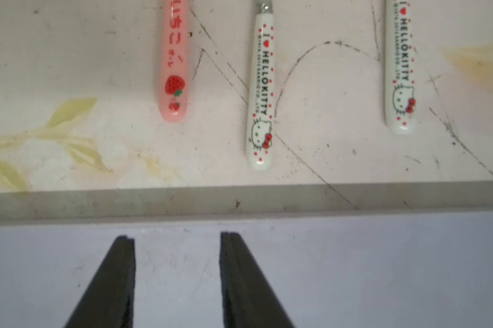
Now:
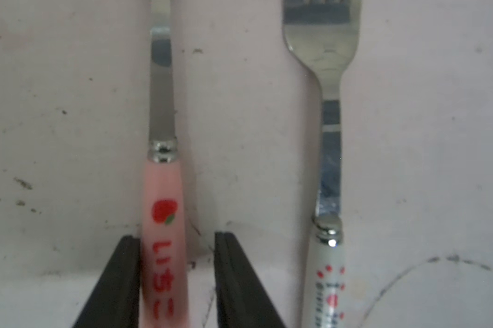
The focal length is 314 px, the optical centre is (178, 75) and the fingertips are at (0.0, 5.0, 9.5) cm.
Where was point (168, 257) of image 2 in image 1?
[179, 9]
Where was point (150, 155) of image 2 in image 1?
out of view
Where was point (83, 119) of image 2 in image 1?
out of view
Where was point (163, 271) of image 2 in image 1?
[176, 16]
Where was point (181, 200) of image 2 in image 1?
out of view
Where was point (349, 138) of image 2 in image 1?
out of view
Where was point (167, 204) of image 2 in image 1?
out of view
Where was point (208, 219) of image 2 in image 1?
[200, 7]
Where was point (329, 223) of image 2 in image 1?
[265, 3]
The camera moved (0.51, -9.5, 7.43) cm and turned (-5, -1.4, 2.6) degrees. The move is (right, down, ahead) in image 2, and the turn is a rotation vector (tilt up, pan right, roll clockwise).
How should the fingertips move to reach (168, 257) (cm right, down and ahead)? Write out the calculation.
In image 1: (179, 9)
Lens distortion: small
Corrected for the turn = (179, 9) rotated by (5, 1.4, -2.6) degrees = (183, -20)
Shift in y = -20 - 257 = -277 px
Pixels from centre = -20 - 75 = -95 px
Depth = (focal length × move down - pixels from centre × move ahead) / shift = (314 × (-9.5) - (-95) × 7.43) / (-277) = (-2983 - (-705.85)) / (-277) = -2277.15 / (-277) = 8.2 cm
Right of the camera ≈ -0.3 cm
Down from the camera ≈ 4.4 cm
Offset = (right, down, depth) - fingertips = (-0.3, 4.4, 8.2) - (0.0, 5.0, 9.5) = (-0.3, -0.6, -1.3) cm
If I closed now, would that point be between the fingertips? maybe
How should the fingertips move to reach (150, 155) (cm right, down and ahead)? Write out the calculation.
In image 1: out of view, so can't triangulate
Depth by eye ≈ 9.0 cm
Right of the camera ≈ -0.8 cm
Down from the camera ≈ 2.1 cm
Offset = (right, down, depth) - fingertips = (-0.8, 2.1, 9.0) - (0.0, 5.0, 9.5) = (-0.8, -2.9, -0.5) cm
If I closed now, would that point be between the fingertips? no
